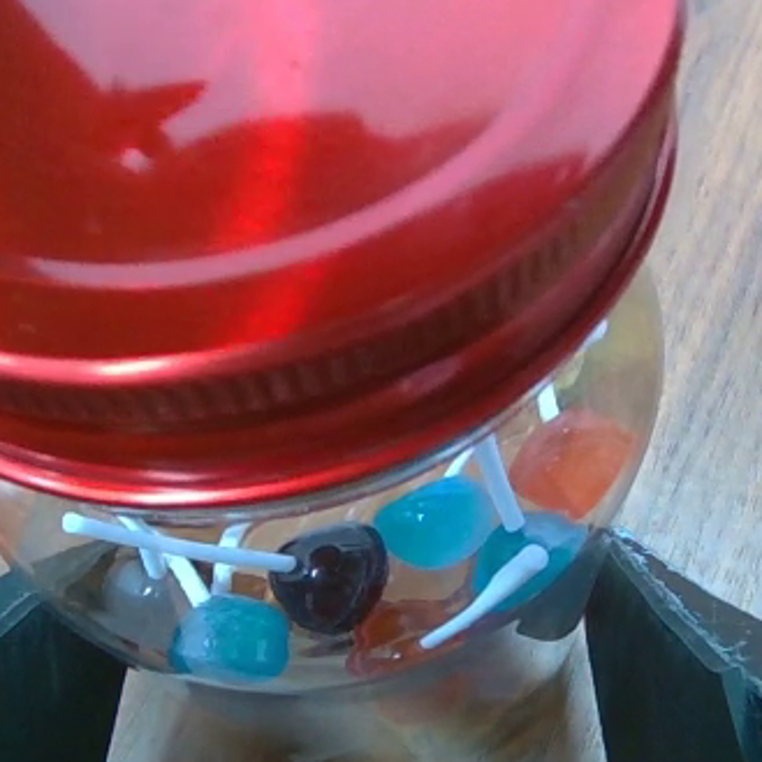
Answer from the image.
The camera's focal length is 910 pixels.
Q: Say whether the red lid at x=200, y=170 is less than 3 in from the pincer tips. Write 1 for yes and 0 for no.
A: 0
